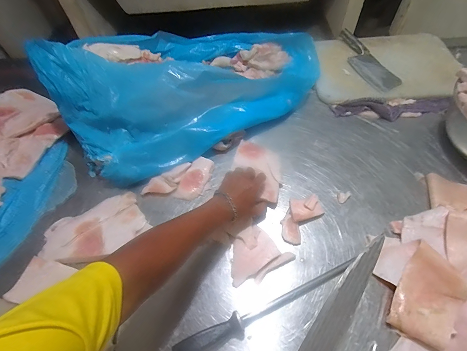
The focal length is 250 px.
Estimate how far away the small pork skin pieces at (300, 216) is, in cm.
55.3
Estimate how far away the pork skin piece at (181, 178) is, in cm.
62.1
